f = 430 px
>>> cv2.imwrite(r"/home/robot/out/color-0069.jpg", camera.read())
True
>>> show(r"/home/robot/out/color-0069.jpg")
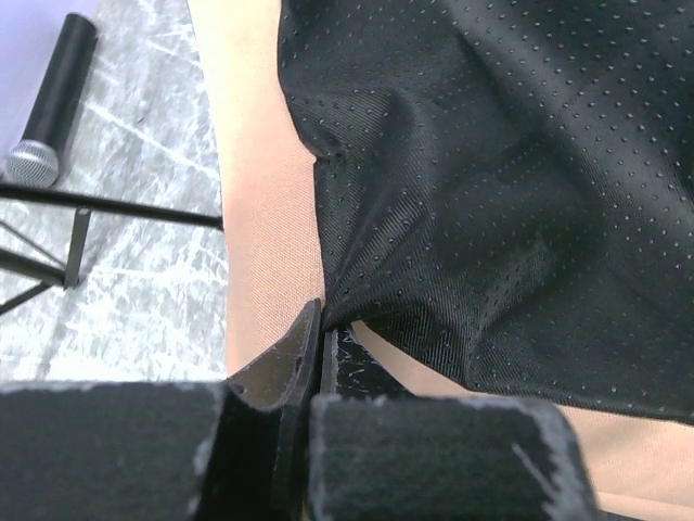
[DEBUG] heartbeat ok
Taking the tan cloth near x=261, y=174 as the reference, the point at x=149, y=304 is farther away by 277 millimeters.
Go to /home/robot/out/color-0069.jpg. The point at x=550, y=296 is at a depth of 165 millimeters.
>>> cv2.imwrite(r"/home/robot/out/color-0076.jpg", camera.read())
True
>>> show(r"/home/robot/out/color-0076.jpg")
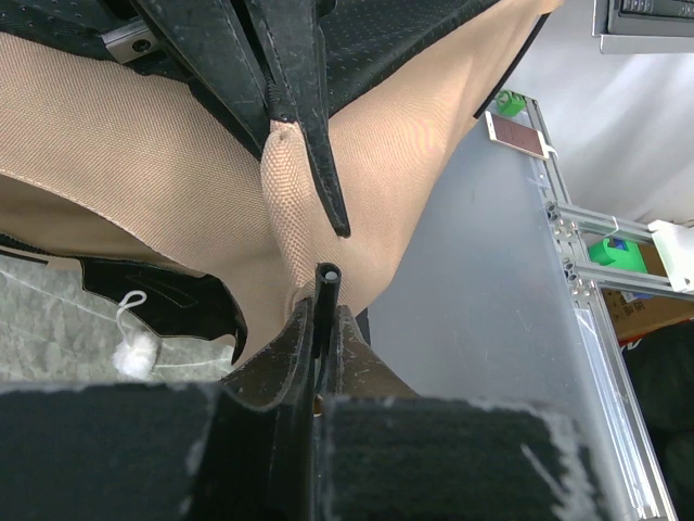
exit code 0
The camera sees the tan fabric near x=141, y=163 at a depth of 145 millimeters.
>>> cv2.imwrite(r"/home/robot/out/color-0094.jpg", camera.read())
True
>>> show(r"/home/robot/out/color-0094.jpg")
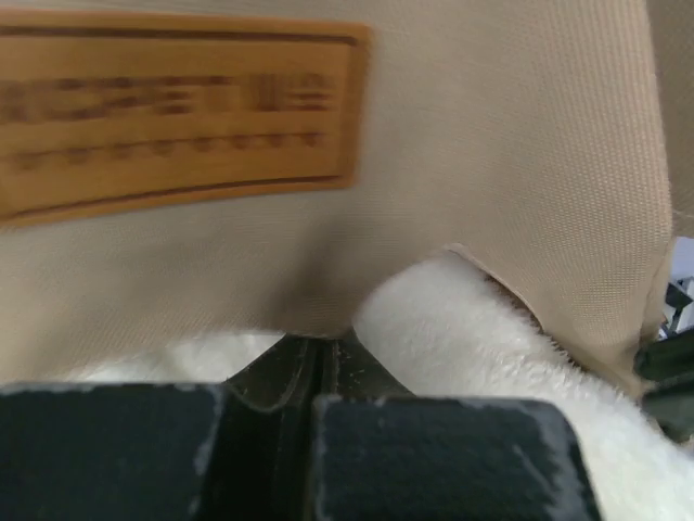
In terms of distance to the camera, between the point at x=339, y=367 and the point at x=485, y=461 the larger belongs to the point at x=339, y=367.
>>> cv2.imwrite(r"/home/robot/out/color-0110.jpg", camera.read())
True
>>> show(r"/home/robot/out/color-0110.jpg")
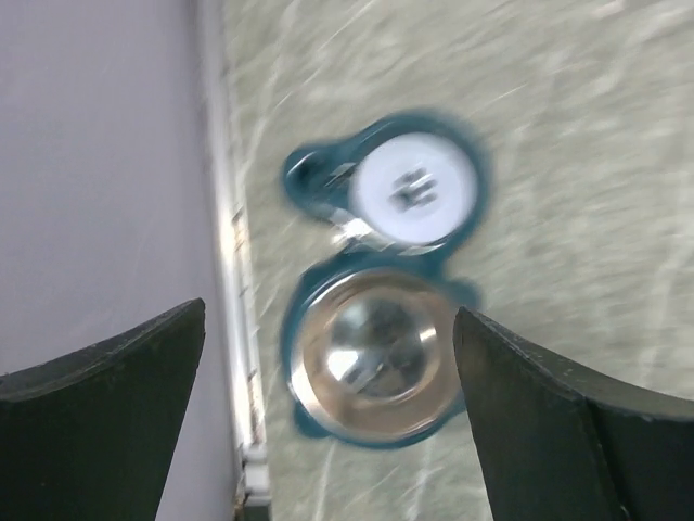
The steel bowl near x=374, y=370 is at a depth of 341 millimeters.
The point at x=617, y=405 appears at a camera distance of 65 millimeters.
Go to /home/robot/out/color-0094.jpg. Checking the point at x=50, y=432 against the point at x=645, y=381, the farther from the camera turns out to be the point at x=645, y=381.
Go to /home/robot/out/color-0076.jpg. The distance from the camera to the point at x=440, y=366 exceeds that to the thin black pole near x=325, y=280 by 428 millimeters.
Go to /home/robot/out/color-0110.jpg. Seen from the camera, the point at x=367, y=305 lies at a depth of 335 millimeters.
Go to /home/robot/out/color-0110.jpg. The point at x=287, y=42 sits 381 millimeters from the camera.
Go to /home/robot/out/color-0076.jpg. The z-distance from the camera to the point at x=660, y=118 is 1099 millimeters.
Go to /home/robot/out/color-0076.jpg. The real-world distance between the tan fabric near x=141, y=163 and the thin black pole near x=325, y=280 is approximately 80 millimeters.
